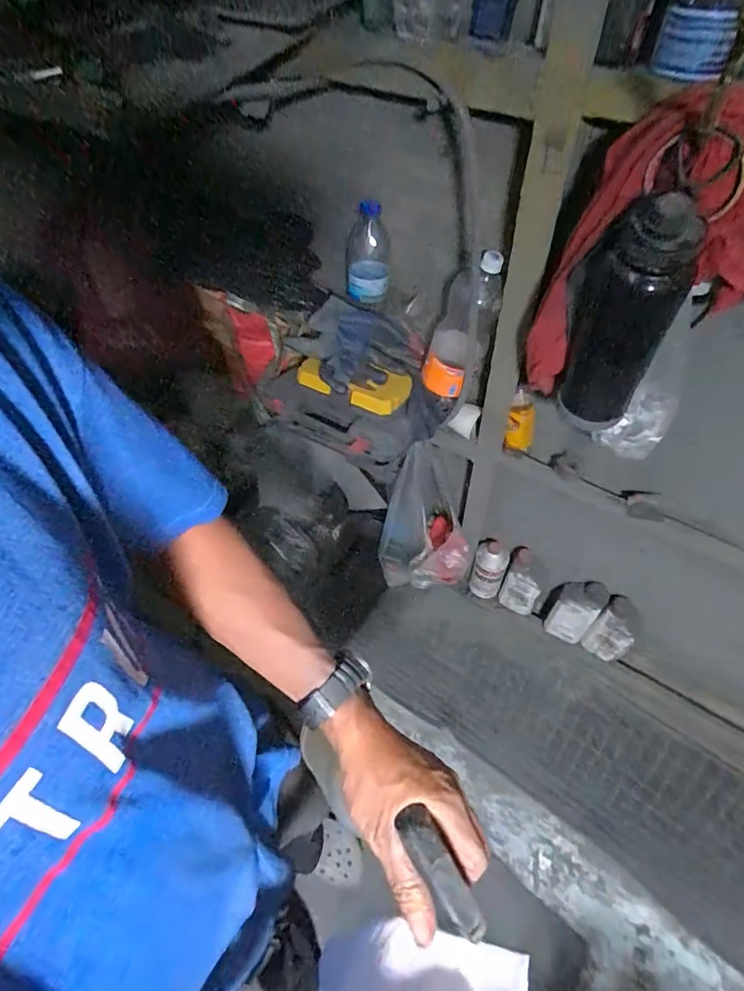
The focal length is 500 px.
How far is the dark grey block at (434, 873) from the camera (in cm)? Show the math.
Endpoints: (411, 805), (472, 943)
Physical size: about 10.4 cm
Size in the image = sqrt((472 - 411)^2 + (943 - 805)^2) = 151 px
Distance = focal length * physical size / size in the image = 500 * 10.4 / 151 = 34.4 cm
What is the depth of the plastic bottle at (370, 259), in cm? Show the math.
Endpoints: (367, 200), (367, 306)
Physical size: about 18.4 cm
Size in the image = 306 - 200 = 106 px
Distance = focal length * physical size / size in the image = 500 * 18.4 / 106 = 86.8 cm
